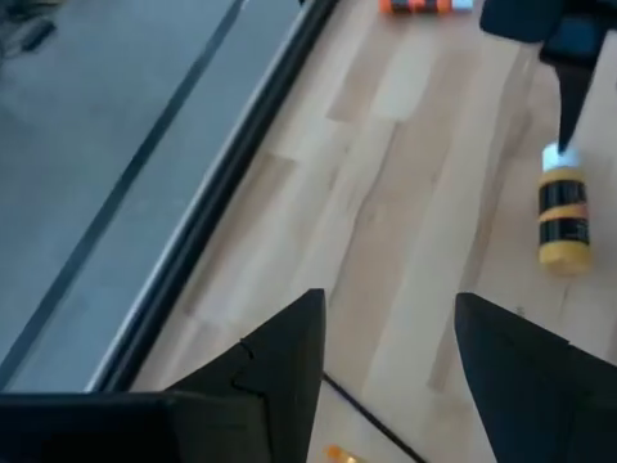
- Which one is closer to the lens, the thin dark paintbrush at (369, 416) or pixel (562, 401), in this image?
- Pixel (562, 401)
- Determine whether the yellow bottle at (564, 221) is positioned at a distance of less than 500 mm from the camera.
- Yes
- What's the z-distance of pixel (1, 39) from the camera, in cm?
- 237.9 cm
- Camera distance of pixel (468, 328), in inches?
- 3.6 in
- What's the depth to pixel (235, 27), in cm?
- 187.5 cm
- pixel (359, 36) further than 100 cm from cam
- No
